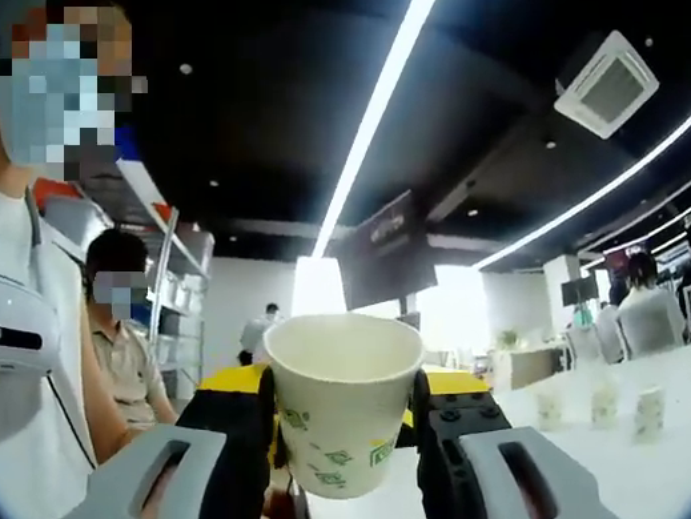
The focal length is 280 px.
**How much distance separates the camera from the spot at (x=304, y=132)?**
107.0 in

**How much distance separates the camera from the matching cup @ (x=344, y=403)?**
3.5 in

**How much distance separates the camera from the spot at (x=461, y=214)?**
173.5 in

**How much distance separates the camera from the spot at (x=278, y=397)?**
4.0 in

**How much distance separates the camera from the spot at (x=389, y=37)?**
67.4 in

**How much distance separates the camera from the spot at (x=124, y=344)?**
24.5 in

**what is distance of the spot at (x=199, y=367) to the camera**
123.5 in

